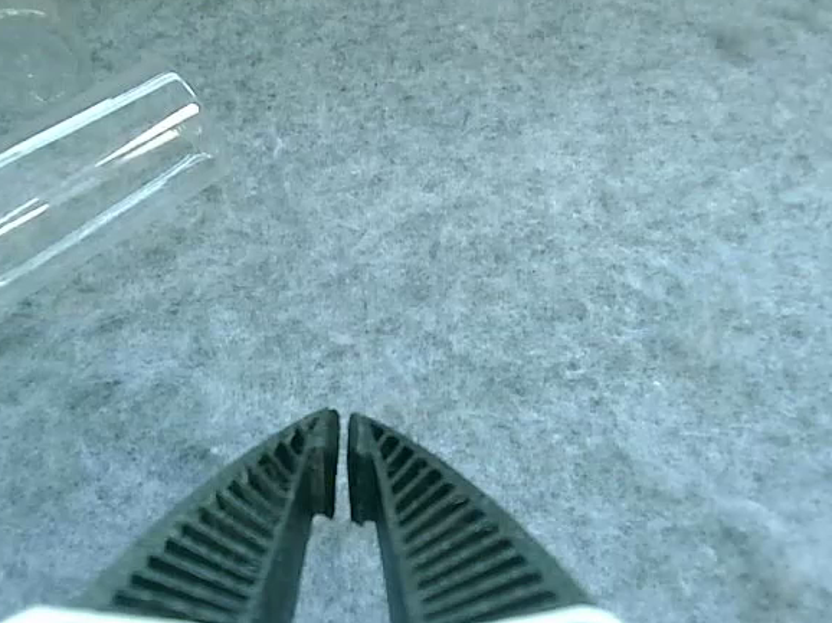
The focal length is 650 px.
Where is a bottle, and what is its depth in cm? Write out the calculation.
Pixel: (23, 209)
Edge pixels: (19, 137), (83, 259)
Apparent size = sqrt((83 - 19)^2 + (259 - 137)^2) = 138 px
Physical size: about 4.2 cm
Depth = focal length * physical size / apparent size = 650 * 4.2 / 138 = 19.8 cm
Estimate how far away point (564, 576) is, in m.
0.09
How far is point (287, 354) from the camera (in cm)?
18.7
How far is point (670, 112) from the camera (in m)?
0.23
